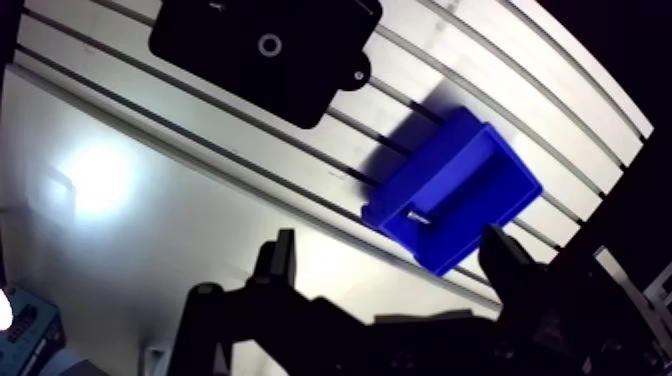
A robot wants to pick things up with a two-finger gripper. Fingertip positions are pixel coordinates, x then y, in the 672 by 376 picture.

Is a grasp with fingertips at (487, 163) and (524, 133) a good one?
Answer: Yes

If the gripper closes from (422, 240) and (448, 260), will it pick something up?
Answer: No

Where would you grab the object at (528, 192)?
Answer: [[423, 135], [456, 166]]

